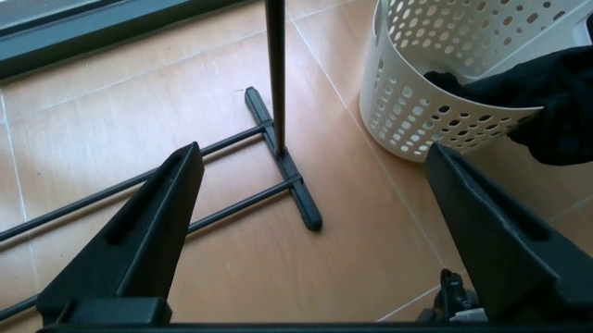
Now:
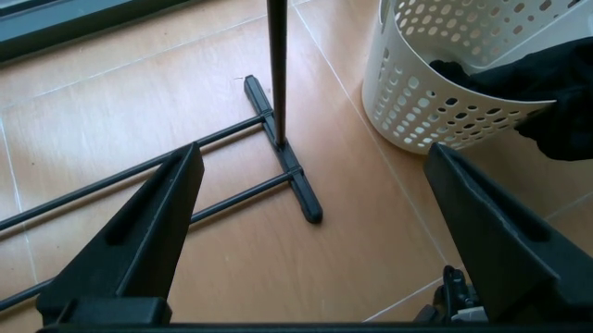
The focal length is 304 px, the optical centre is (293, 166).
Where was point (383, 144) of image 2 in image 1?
[380, 153]
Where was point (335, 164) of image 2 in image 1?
[334, 172]
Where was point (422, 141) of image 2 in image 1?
[418, 149]
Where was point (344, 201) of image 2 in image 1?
[343, 208]
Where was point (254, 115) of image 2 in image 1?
[254, 125]
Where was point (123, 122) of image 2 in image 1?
[127, 133]
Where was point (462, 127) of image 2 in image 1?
[456, 134]
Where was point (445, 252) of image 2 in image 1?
[443, 258]
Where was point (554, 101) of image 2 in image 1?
[542, 107]
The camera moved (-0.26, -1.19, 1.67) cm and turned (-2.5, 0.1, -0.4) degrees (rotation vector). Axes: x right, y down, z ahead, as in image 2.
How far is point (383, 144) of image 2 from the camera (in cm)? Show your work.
Match in image 1: (380, 153)
Lens distortion: small
Corrected for the turn = (380, 153) rotated by (2.5, -0.1, 0.4) degrees = (380, 140)
Shift in y = 140 - 144 = -4 px, too small to triangulate
Depth by eye ≈ 81.4 cm
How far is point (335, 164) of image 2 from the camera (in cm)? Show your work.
Match in image 1: (334, 172)
Lens distortion: small
Corrected for the turn = (334, 172) rotated by (2.5, -0.1, 0.4) degrees = (333, 159)
Shift in y = 159 - 164 = -5 px, too small to triangulate
Depth by eye ≈ 79.3 cm
